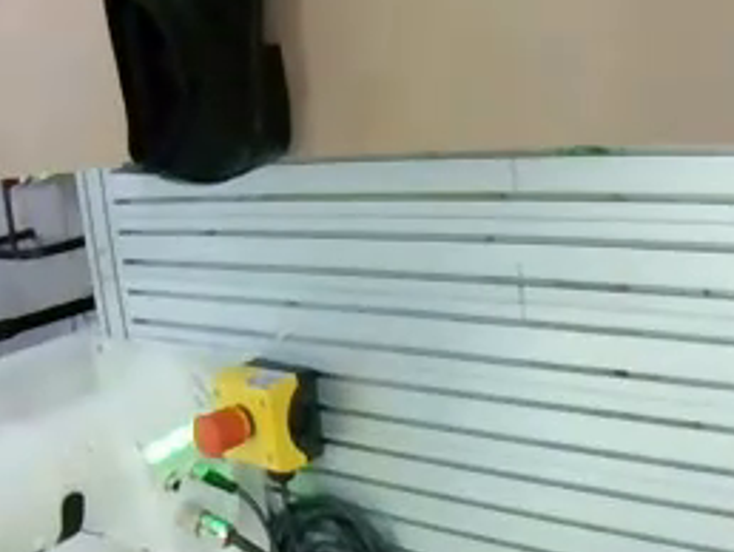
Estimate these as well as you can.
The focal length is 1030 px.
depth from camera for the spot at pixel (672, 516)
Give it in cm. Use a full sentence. In this image, the depth of the spot at pixel (672, 516) is roughly 67.8 centimetres.
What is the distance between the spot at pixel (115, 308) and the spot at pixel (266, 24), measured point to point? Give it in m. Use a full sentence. The estimated distance from the spot at pixel (266, 24) to the spot at pixel (115, 308) is 0.506 metres.
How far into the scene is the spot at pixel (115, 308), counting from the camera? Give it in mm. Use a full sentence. The spot at pixel (115, 308) lies at roughly 1054 millimetres from the camera.
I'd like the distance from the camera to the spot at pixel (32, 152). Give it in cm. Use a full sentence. The spot at pixel (32, 152) has a depth from the camera of 83.9 centimetres.
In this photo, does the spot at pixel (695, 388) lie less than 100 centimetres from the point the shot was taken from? yes
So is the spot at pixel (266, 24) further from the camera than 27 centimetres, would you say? yes
